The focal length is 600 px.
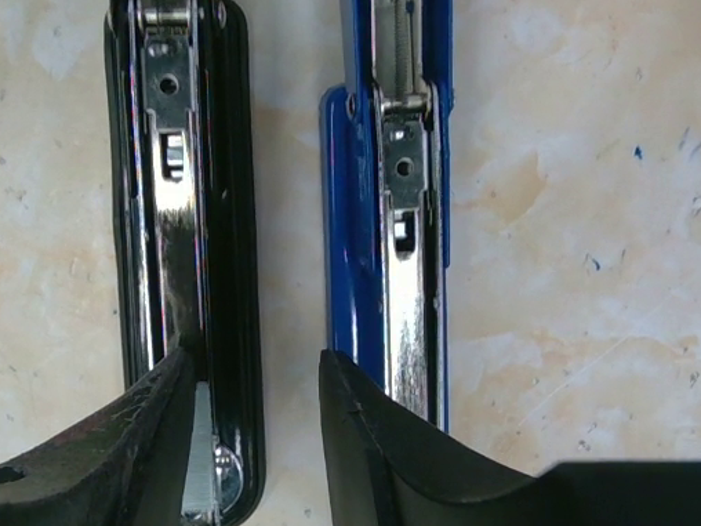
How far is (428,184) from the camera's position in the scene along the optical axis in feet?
0.486

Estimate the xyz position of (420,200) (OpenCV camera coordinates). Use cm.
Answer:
(1.6, -1.5, 14.8)

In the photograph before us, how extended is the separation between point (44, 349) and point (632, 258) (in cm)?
18.0

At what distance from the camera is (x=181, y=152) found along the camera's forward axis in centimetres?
13.5

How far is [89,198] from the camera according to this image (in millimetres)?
161

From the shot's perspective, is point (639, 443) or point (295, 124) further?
point (639, 443)

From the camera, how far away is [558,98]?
179mm

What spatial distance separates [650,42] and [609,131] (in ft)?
0.086

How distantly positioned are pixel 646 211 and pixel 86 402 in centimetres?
17.9

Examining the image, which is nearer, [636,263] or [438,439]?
[438,439]

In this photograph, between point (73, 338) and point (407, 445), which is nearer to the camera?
point (407, 445)

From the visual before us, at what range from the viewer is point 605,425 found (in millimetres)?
204

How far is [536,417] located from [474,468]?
0.434 ft

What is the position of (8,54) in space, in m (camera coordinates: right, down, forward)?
(-0.091, -0.056, 0.150)

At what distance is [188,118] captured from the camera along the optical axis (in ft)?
0.439

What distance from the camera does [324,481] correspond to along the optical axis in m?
0.191

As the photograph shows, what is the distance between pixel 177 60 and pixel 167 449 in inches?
3.34

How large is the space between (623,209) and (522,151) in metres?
0.037

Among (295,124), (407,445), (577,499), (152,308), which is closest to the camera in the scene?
(577,499)

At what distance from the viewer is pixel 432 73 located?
0.146m

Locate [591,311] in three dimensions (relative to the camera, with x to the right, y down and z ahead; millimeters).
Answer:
(74, 15, 194)

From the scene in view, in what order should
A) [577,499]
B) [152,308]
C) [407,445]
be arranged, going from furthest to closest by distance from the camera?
1. [152,308]
2. [407,445]
3. [577,499]

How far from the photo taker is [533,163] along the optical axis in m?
0.182
